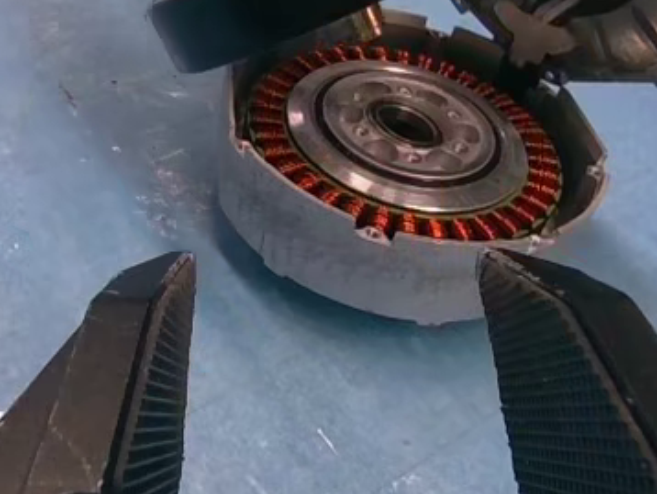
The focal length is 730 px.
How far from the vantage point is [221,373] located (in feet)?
0.523

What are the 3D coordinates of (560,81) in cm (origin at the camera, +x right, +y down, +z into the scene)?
(6.1, -4.4, 19.5)

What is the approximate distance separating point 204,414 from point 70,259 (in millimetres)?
52

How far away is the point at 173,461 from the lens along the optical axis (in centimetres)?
8.4

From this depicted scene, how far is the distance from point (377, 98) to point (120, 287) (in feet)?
0.380

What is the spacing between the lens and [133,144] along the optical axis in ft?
0.671

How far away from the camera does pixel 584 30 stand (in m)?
0.181

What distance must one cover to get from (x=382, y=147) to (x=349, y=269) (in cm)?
3.2

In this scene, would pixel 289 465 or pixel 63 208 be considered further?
pixel 63 208

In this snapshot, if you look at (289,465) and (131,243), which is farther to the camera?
(131,243)

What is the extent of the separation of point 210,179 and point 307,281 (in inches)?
2.01

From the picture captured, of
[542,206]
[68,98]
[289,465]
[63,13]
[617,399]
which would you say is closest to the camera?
[617,399]

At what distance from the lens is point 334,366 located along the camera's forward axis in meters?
0.167

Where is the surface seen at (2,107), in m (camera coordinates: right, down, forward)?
(-0.097, -0.041, 0.205)

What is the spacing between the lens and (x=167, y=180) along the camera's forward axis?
197mm

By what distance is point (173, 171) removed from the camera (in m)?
0.200

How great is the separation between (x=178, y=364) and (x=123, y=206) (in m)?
0.108

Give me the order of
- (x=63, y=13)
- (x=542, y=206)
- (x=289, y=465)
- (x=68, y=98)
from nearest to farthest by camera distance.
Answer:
(x=289, y=465) → (x=542, y=206) → (x=68, y=98) → (x=63, y=13)

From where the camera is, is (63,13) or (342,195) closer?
(342,195)

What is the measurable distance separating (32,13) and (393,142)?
0.488 feet

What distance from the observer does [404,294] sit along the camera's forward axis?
6.44 inches

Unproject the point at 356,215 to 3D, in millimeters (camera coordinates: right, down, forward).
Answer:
(6, -7, 158)

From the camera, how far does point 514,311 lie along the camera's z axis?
98 millimetres
